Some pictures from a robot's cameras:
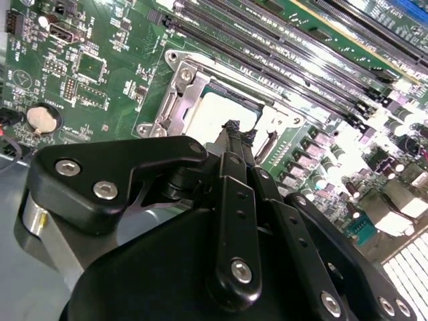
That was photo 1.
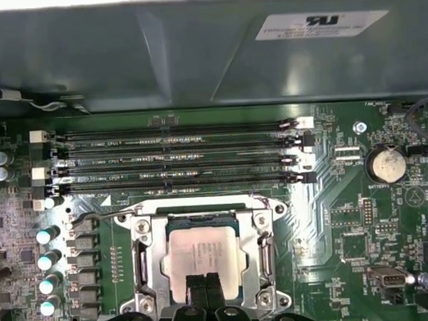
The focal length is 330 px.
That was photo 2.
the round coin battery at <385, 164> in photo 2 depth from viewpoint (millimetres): 191
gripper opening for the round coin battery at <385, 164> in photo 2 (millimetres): 23
